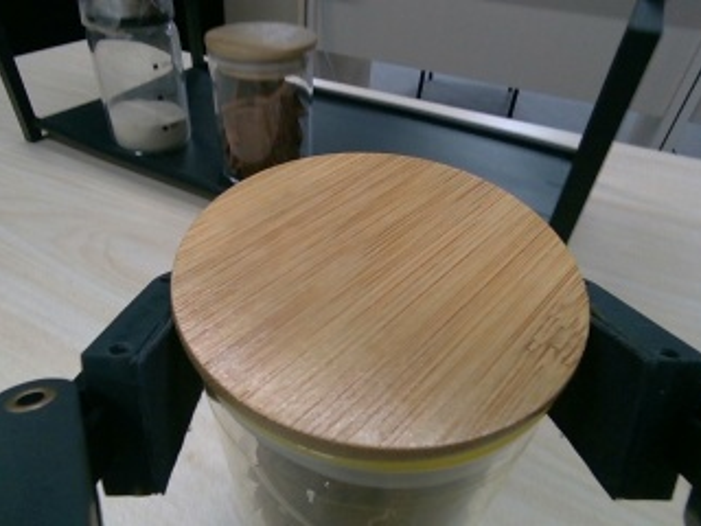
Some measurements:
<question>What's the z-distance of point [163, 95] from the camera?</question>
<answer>The depth is 31.9 cm.</answer>
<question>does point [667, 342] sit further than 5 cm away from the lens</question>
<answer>yes</answer>
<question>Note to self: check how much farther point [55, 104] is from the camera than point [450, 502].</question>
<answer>Point [55, 104] is farther by 36.5 cm.</answer>
